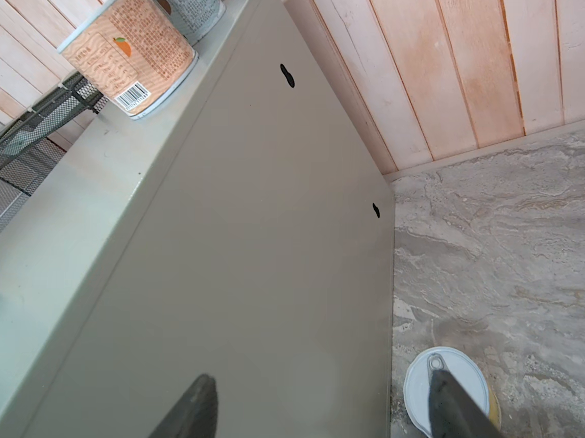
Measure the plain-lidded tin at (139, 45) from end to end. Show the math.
Physical span ≈ 6.9 cm
Edge pixels: (96, 86), (168, 19)
Span in the image = √((168 - 96)² + (86 - 19)²) = 98 px
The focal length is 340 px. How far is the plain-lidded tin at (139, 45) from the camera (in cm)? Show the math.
Depth = focal length × physical span / span in the image = 340 × 6.9 / 98 = 23.9 cm
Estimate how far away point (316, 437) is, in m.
0.259
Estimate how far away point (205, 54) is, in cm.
26.8
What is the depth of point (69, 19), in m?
0.530
